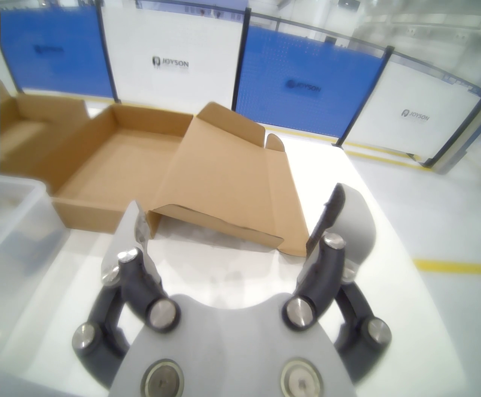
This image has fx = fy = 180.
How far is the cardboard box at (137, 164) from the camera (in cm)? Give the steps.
Real size ≈ 48.5 cm
Endpoints: (49, 154), (293, 183)
Apparent size = √((293 - 49)² + (183 - 154)²) = 246 px
Depth = focal length × real size / apparent size = 180 × 48.5 / 246 = 35.5 cm
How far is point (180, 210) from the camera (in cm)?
23.4
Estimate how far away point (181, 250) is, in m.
0.280
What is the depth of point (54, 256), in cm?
24.4
